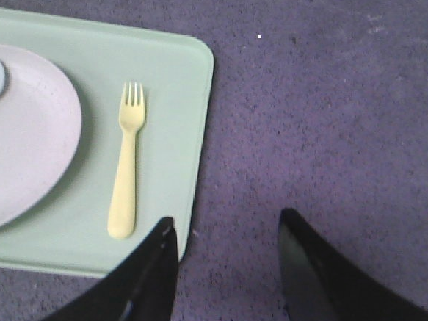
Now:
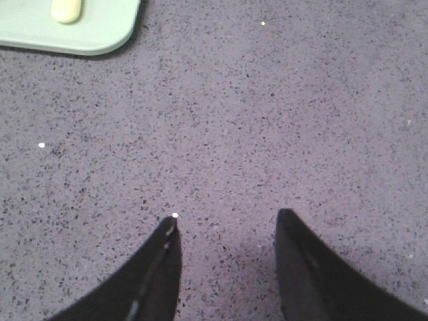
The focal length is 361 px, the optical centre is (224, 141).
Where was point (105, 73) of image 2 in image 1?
hidden
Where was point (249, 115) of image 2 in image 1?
out of view
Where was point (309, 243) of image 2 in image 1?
on the gripper
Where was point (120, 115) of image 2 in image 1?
out of view
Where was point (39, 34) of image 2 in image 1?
[95, 253]
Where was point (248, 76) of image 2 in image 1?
hidden
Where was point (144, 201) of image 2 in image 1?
out of view
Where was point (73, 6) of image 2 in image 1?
[127, 216]
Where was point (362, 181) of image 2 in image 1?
out of view
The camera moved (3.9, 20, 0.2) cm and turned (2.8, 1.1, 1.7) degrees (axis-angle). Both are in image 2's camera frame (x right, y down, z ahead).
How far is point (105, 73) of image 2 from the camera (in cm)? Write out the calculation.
Match in image 1: hidden, so can't triangulate
Depth ≈ 28.8 cm
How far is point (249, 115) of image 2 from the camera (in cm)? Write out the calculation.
Match in image 1: out of view, so can't triangulate
Depth ≈ 28.4 cm
